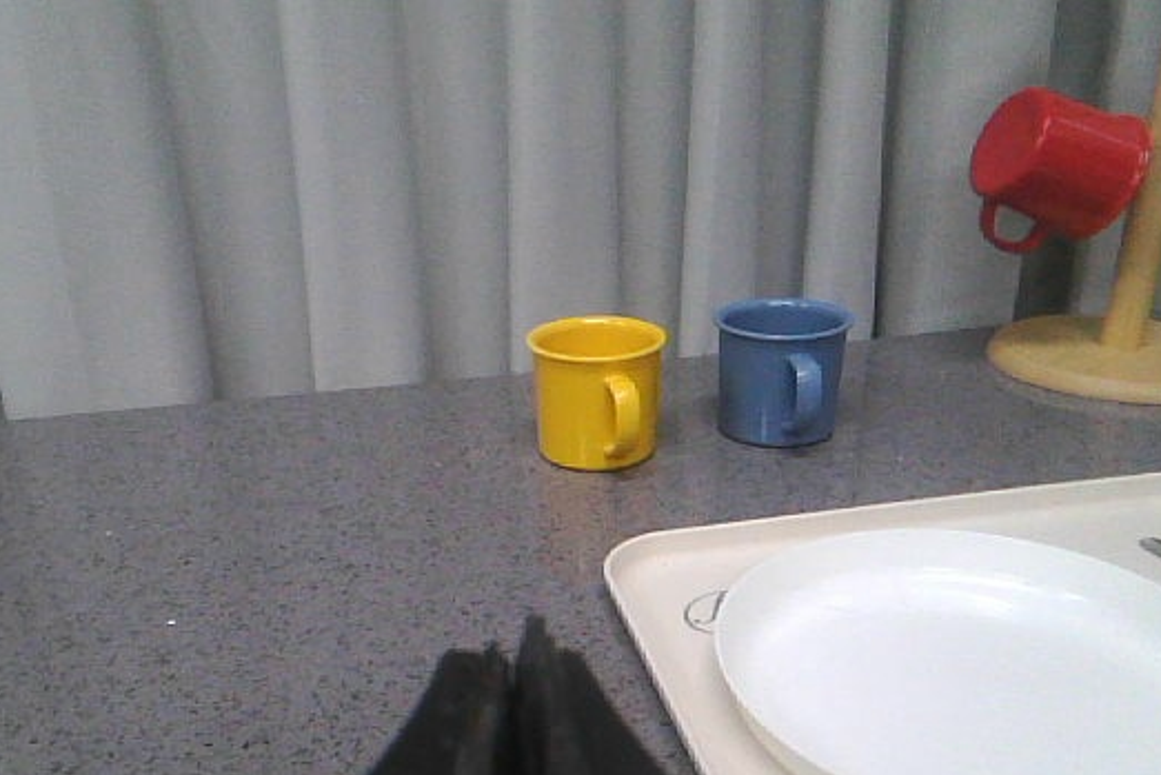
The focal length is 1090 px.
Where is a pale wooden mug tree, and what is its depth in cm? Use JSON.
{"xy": [1133, 358], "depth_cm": 68.9}
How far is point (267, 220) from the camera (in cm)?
70.2
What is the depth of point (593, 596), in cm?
47.3
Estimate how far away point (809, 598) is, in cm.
45.0
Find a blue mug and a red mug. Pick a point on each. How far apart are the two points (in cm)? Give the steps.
Blue mug: at (778, 343), depth: about 58.3 cm
Red mug: at (1055, 158), depth: about 61.7 cm
Gap across the image: about 19.5 cm
Depth gap = 61.7 - 58.3 = 3.4 cm
Distance = sqrt(gap across the image^2 + depth gap^2) = sqrt(19.5^2 + 3.4^2) = 19.8 cm
